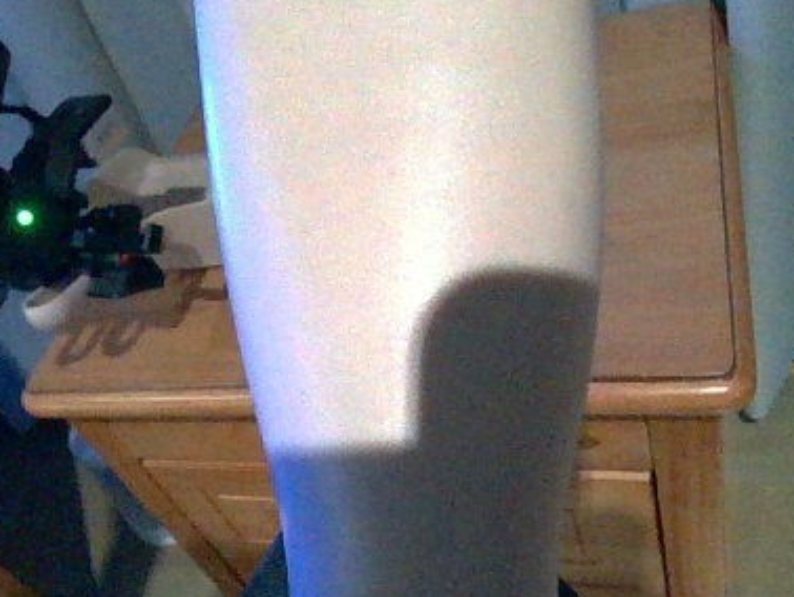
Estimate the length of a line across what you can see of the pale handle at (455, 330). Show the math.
Real size ≈ 3.1 cm
Endpoints: (243, 348), (595, 319)
Apparent size = sqrt((595 - 243)^2 + (348 - 319)^2) = 353 px
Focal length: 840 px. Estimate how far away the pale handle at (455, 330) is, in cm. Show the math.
Depth = focal length * real size / apparent size = 840 * 3.1 / 353 = 7.4 cm
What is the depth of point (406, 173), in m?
0.067
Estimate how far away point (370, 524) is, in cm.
6.7
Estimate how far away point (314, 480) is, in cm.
7.0
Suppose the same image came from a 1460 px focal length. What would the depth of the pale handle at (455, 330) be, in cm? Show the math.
Depth = focal length * real size / apparent size = 1460 * 3.1 / 353 = 12.8 cm
